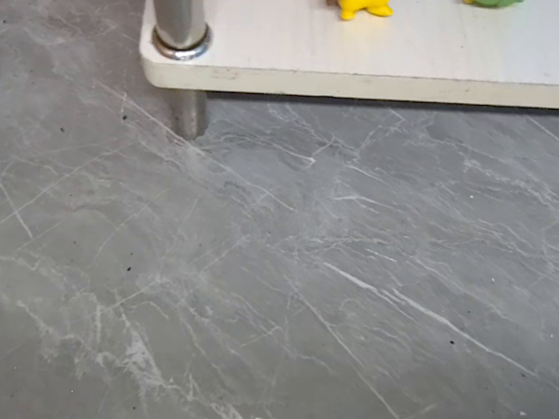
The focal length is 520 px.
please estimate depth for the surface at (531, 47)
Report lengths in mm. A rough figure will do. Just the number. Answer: 299
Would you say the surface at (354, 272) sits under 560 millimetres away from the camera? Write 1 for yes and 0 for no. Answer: 1
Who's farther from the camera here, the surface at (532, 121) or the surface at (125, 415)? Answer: surface at (532, 121)
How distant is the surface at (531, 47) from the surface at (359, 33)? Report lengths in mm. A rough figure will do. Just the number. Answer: 96
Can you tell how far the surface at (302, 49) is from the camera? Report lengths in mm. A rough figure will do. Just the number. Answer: 283
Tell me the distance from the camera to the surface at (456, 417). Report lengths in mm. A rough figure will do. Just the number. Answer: 261
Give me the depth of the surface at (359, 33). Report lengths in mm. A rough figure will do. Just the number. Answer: 293
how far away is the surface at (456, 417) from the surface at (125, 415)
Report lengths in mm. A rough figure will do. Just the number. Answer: 167
